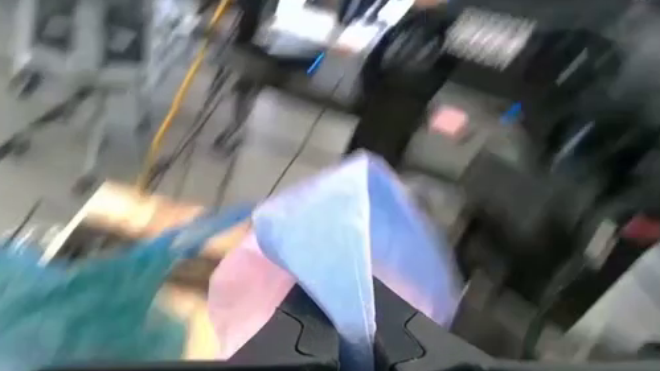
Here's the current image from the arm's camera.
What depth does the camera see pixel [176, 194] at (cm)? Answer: 194.5 centimetres, roughly.
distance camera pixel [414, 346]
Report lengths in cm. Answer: Approximately 6.2 centimetres.
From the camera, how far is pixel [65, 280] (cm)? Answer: Depth: 40.0 centimetres.
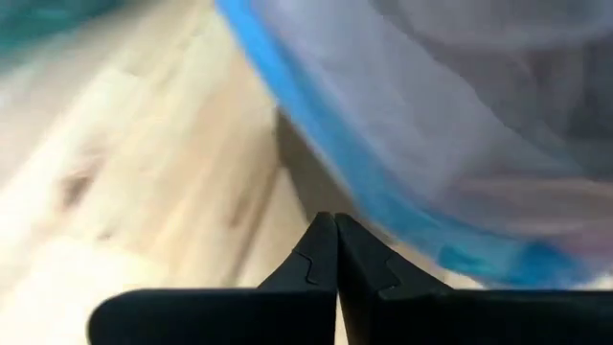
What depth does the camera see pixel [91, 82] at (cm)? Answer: 26.3 centimetres, roughly.
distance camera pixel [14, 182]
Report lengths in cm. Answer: Approximately 22.0 centimetres.
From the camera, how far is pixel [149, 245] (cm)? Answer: Depth: 22.6 centimetres.
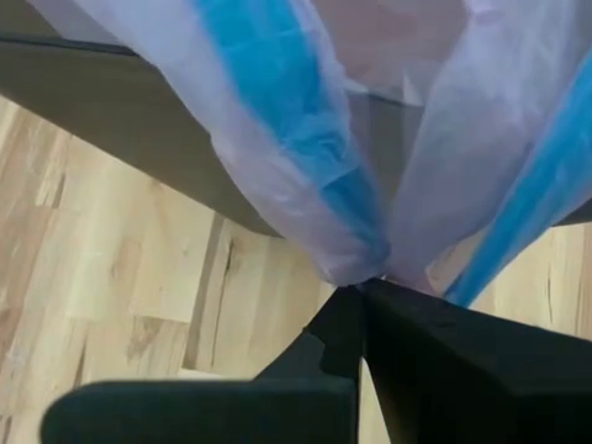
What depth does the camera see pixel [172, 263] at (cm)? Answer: 30.0 centimetres, roughly.
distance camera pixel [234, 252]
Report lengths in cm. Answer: Approximately 30.1 centimetres.
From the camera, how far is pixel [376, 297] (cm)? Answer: Depth: 8.5 centimetres.
